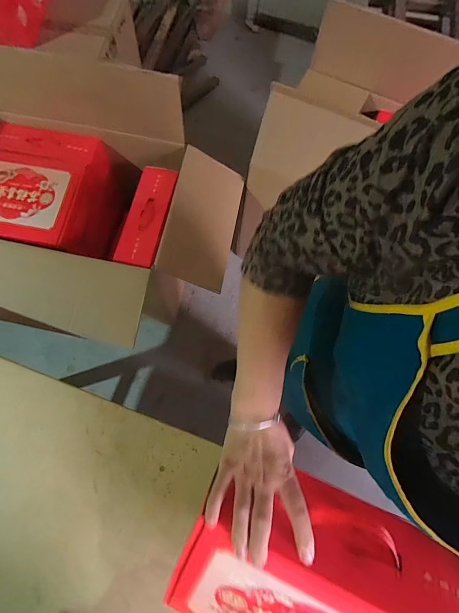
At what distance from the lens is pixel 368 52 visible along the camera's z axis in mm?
1025

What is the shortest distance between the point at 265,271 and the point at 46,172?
93.9cm

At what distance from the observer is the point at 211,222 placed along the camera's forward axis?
1.143 m

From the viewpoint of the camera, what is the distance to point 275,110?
0.895 meters

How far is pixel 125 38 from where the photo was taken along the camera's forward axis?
4.131 ft

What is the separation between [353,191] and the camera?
254 mm

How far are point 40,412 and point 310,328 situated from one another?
555 mm

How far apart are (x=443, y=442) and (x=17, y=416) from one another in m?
0.721

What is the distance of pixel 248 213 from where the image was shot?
1.195 metres

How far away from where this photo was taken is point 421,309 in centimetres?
23.4

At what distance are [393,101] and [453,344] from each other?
1.208m

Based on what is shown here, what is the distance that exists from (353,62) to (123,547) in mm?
1394

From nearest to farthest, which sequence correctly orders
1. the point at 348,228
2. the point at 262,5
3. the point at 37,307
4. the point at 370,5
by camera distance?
the point at 348,228, the point at 37,307, the point at 370,5, the point at 262,5

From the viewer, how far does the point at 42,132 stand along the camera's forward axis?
40.89 inches

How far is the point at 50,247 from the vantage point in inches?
35.59

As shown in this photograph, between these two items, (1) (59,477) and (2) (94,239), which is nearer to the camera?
(1) (59,477)

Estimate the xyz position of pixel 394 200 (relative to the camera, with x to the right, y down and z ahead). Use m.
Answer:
(0.104, -0.067, 0.225)

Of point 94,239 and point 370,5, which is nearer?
point 94,239

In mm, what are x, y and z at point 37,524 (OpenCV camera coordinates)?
(-359, 406, 593)

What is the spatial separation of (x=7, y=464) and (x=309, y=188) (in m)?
0.724

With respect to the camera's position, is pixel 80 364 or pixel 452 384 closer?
pixel 452 384

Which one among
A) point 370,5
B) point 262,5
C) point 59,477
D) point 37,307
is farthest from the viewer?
point 262,5

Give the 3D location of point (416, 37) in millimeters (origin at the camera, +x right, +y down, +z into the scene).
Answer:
(483, -700, 938)
